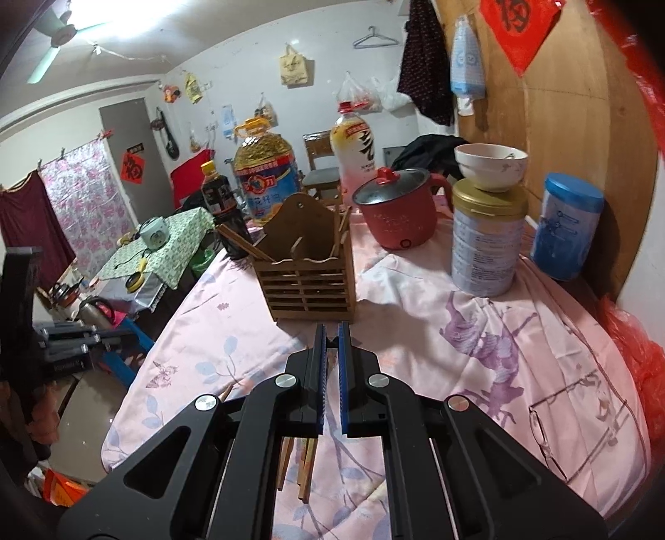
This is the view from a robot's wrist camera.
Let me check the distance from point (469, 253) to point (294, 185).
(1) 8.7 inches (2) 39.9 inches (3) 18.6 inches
(3) 18.6 inches
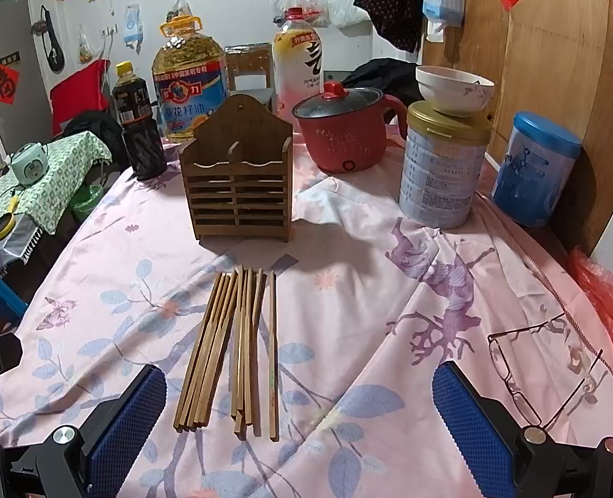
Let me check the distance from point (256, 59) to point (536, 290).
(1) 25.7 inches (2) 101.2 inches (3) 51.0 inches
(2) 101.2 inches
